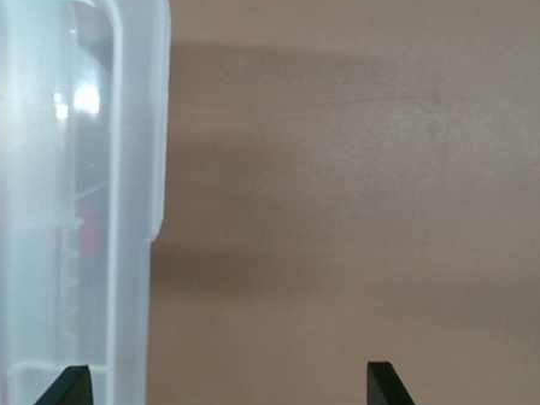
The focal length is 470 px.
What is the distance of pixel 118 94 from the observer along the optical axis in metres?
0.164

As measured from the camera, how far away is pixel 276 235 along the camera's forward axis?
13.22 inches

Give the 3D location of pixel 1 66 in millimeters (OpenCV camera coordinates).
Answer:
(-162, -82, 276)

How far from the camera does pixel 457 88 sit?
322 mm

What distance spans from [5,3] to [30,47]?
2.7 cm

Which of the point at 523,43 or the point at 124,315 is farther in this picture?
the point at 523,43

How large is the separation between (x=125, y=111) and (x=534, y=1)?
0.294 meters

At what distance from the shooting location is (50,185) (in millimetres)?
290

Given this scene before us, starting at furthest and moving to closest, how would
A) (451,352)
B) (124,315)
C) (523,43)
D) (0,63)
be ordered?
(451,352) > (523,43) > (0,63) > (124,315)

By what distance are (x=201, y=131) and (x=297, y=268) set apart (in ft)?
0.390

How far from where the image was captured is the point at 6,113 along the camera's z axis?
11.05 inches

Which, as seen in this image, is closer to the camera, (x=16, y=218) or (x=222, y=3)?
(x=16, y=218)

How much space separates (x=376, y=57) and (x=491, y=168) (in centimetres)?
11.1

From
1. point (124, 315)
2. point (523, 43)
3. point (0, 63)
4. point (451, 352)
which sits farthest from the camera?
point (451, 352)

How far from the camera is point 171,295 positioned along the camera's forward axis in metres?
0.342

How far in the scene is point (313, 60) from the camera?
32.2cm

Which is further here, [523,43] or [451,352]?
[451,352]

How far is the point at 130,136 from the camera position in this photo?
0.166 metres

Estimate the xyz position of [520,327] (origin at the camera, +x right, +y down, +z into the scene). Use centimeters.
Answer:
(18.1, 9.1, 34.0)

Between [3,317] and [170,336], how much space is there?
11.3 cm

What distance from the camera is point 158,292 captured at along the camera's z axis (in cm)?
34.2

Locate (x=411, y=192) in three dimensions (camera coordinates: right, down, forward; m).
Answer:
(0.100, -0.007, 0.331)

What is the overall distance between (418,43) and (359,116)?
0.063 metres
